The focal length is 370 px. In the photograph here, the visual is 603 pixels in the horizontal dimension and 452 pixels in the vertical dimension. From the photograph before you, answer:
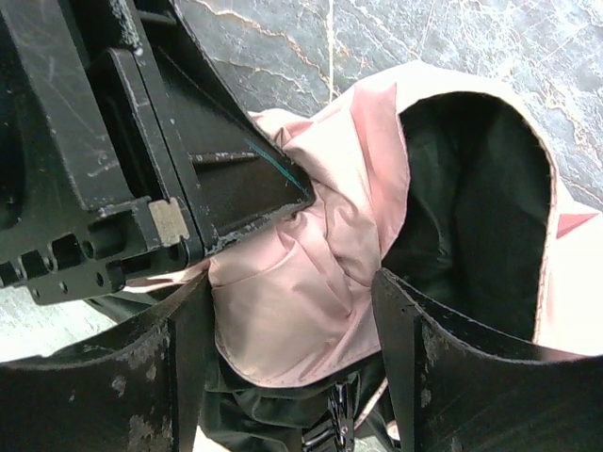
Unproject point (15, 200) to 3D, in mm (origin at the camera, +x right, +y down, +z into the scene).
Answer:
(-61, -6, 78)

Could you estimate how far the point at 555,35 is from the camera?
0.603 ft

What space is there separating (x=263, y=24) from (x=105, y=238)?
15.1 cm

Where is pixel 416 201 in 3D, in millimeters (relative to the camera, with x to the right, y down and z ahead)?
(43, -10, 137)

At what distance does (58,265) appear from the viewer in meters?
0.080

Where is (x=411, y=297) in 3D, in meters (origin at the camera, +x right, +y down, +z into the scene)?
(0.032, 0.020, 0.105)

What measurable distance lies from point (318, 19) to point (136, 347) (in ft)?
0.561

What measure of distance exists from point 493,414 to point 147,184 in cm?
7.9

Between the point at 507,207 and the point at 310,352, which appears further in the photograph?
the point at 310,352

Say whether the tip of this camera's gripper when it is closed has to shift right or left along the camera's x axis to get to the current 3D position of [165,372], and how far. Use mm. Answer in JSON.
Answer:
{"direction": "left", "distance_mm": 30}

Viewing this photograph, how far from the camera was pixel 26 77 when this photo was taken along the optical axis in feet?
0.210

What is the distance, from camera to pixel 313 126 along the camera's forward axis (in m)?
0.150

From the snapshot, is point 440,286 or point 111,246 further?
point 440,286

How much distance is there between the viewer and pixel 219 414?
15.4cm

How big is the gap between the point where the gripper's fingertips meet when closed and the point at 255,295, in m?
0.024

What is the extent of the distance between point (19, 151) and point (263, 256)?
0.251ft

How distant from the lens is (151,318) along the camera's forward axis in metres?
0.090

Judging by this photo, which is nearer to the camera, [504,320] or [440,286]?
[504,320]

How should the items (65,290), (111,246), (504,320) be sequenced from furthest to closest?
(504,320) → (65,290) → (111,246)

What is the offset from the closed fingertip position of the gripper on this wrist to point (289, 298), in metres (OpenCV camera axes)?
(-0.002, 0.008, -0.018)

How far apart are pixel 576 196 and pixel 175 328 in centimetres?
20.1

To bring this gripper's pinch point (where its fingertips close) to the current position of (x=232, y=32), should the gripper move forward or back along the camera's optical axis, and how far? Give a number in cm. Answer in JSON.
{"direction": "forward", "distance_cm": 3.0}

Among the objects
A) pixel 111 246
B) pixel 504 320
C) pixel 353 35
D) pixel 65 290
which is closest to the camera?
pixel 111 246

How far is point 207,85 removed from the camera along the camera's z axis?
11.3 centimetres

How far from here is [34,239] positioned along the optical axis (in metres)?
0.082

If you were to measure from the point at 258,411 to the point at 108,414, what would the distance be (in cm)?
9.6

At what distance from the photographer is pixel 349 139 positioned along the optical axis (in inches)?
5.58
